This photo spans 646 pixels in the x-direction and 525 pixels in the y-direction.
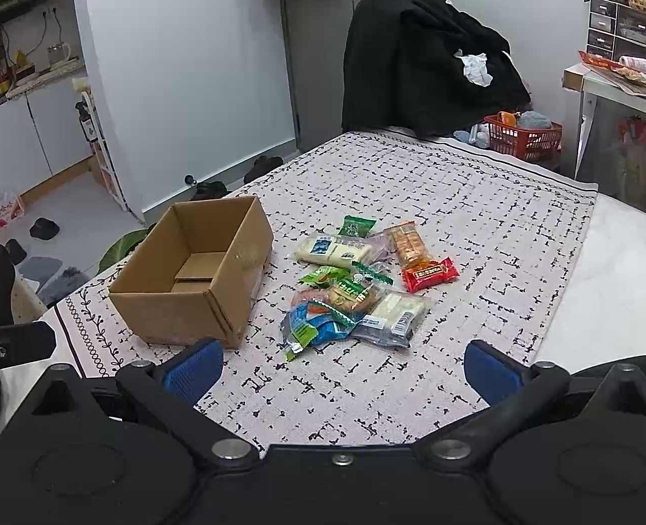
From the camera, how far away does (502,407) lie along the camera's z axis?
2.66 inches

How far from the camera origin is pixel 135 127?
1.330 m

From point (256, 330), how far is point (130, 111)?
1286mm

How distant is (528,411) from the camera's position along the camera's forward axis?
6.6 centimetres

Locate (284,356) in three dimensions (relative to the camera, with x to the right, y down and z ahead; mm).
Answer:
(-44, 106, 412)

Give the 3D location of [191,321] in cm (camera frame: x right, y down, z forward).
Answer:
(-14.9, 6.7, 40.2)

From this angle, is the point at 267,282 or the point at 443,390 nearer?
the point at 443,390

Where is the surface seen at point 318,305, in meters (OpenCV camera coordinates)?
(-0.006, 0.050, 0.435)

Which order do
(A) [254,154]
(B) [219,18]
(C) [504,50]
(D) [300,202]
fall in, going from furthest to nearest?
(A) [254,154] > (B) [219,18] > (C) [504,50] > (D) [300,202]

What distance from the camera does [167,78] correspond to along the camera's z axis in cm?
132.7

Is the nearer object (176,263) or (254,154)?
(176,263)

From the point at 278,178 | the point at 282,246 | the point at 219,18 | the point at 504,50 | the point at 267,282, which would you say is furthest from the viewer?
the point at 219,18

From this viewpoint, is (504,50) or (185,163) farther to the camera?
(185,163)

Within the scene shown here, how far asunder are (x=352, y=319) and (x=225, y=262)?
15.5 centimetres

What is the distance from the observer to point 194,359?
0.361 ft

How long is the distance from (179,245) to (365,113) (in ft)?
1.790

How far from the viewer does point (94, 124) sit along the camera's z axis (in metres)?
1.412

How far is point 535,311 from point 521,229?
0.172 m

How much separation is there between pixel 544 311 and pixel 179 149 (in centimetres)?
154.5

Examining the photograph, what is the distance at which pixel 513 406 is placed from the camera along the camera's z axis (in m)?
0.068

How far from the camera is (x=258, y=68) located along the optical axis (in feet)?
5.257

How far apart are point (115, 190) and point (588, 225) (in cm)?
190.0

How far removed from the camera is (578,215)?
0.530 metres
